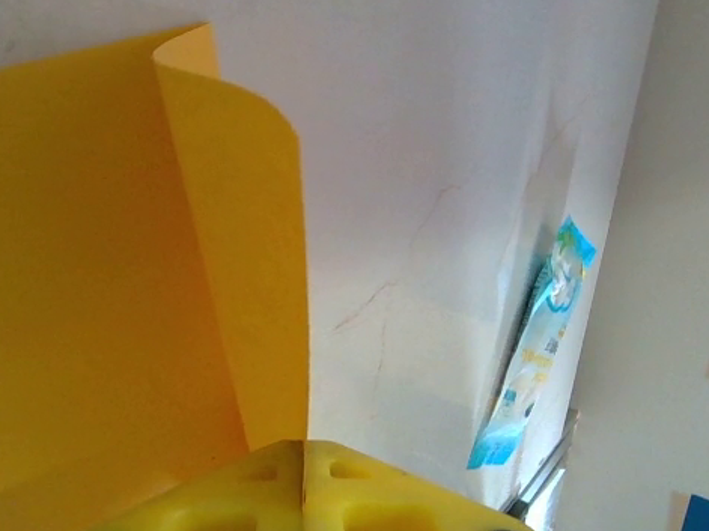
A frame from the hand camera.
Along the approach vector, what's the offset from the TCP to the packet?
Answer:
25.4 cm
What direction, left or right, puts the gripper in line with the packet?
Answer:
Right
